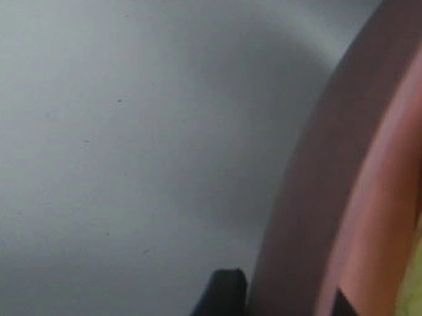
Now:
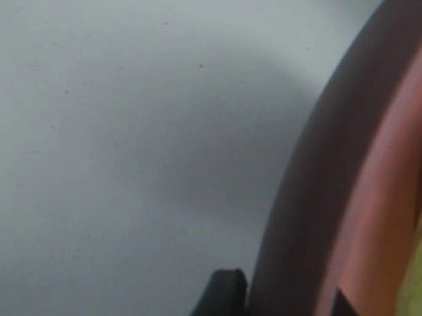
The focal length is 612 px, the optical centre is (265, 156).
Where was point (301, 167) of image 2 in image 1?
moved
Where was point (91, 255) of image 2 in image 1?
out of view
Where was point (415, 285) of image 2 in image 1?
moved
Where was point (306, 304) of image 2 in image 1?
on the gripper
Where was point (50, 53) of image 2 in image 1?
out of view
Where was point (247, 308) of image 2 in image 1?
on the gripper
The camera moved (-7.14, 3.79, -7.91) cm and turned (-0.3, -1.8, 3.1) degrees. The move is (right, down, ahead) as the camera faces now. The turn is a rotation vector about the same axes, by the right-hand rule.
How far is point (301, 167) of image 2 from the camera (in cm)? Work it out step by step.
Same point in image 1: it moved, so can't triangulate
Estimated depth: about 9.6 cm
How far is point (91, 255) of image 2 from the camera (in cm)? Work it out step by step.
Same point in image 1: out of view, so can't triangulate
Estimated depth: about 28.1 cm
